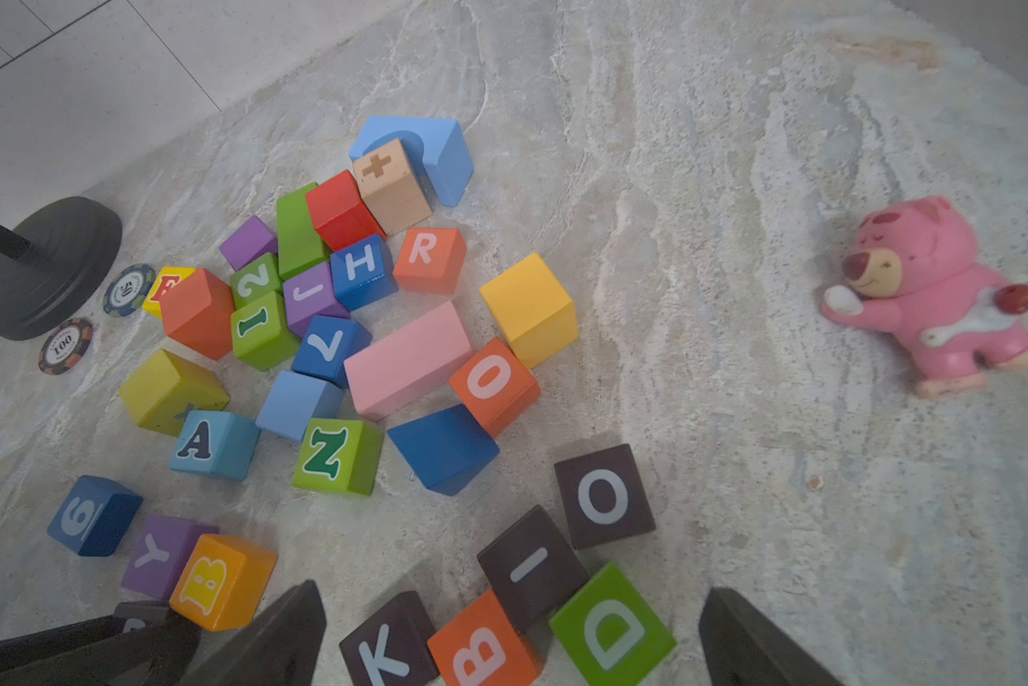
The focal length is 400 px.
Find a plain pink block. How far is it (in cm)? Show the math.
Location: (394, 372)
Opposite edges: (351, 395), (465, 331)
Size in pixels = sqrt((465 - 351)^2 + (395 - 331)^2) = 131 px
Actual size: about 6.1 cm
Distance = focal length * actual size / size in pixels = 400 * 6.1 / 131 = 18.6 cm
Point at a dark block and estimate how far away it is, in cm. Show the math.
Location: (533, 569)
Opposite edges: (496, 596), (565, 541)
Size in pixels = sqrt((565 - 496)^2 + (596 - 541)^2) = 88 px
Actual size: about 3.1 cm
Distance = focal length * actual size / size in pixels = 400 * 3.1 / 88 = 14.1 cm
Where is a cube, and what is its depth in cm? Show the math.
Location: (90, 522)
Opposite edges: (65, 498), (124, 534)
Size in pixels = sqrt((124 - 65)^2 + (534 - 498)^2) = 69 px
Actual size: about 3.6 cm
Distance = focal length * actual size / size in pixels = 400 * 3.6 / 69 = 20.9 cm
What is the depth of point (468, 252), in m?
0.224
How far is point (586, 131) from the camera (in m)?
0.235
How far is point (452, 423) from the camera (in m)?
0.178
